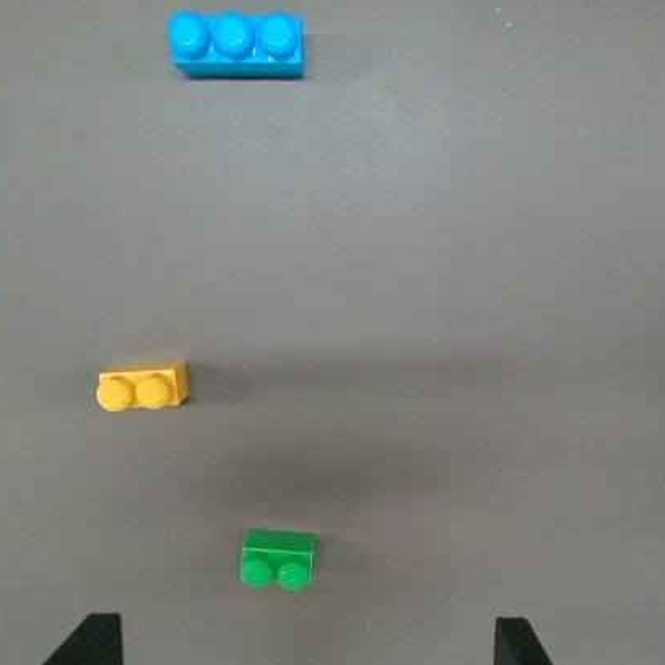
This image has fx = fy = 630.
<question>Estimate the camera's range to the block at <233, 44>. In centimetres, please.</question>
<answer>44.6 cm.</answer>
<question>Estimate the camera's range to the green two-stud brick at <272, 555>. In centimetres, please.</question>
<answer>55.5 cm.</answer>
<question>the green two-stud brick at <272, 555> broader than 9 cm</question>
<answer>No.</answer>
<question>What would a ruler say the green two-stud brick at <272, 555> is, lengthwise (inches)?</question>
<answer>2.5 in.</answer>
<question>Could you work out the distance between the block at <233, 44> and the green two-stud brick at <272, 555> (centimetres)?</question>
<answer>40.6 cm.</answer>
